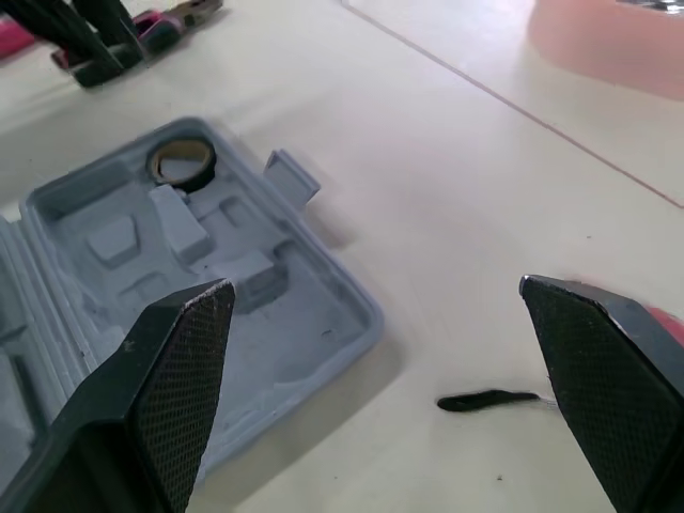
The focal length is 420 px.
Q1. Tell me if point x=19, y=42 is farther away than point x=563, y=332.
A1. Yes.

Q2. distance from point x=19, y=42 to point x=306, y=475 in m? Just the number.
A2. 0.439

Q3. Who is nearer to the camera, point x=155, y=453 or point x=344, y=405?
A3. point x=155, y=453

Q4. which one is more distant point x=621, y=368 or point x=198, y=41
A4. point x=198, y=41

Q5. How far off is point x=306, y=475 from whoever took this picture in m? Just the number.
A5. 0.171

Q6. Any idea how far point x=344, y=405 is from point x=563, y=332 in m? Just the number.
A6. 0.122

